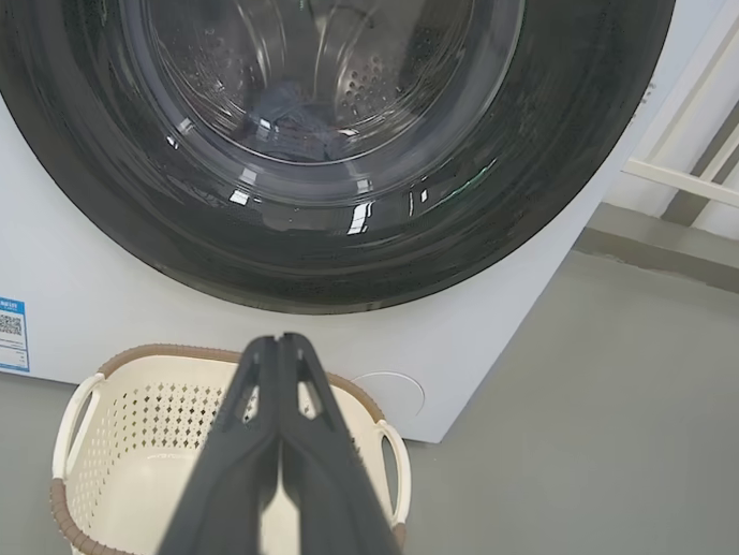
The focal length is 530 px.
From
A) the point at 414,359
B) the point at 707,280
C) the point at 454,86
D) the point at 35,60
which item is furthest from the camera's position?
the point at 707,280

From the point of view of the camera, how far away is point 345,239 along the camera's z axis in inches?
16.96

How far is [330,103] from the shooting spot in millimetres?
412

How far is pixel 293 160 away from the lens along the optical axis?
43.0 cm

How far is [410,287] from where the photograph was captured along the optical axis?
0.446 metres

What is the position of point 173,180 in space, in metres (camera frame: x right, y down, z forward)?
(-0.152, -0.074, 0.385)

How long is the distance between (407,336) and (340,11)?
31.3 centimetres

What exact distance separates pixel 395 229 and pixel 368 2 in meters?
0.172

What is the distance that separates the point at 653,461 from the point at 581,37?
2.185ft

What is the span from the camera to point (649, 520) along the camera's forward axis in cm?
70.4

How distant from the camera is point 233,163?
1.367 feet

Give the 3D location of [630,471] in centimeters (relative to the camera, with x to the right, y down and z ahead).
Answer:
(35.0, 26.4, 76.6)

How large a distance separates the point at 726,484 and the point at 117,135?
92.4cm

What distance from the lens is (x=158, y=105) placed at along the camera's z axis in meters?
0.380

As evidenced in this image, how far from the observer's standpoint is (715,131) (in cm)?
134.0

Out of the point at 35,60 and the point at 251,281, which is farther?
the point at 251,281

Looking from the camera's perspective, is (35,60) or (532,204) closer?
(35,60)

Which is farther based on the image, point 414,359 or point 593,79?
point 414,359

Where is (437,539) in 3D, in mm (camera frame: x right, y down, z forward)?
(69, 274, 567)

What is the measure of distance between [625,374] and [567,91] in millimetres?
729

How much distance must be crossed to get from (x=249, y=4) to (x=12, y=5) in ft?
0.519

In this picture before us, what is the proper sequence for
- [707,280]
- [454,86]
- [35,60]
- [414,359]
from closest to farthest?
[35,60] < [454,86] < [414,359] < [707,280]

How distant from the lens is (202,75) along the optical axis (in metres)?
0.385
